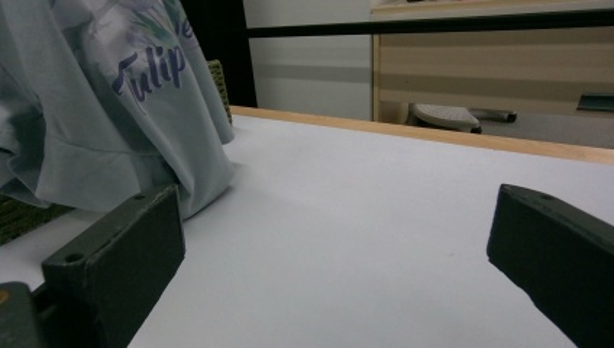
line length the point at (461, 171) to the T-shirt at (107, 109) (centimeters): 37.2
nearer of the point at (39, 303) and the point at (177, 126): point at (39, 303)
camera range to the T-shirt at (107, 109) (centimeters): 26.9
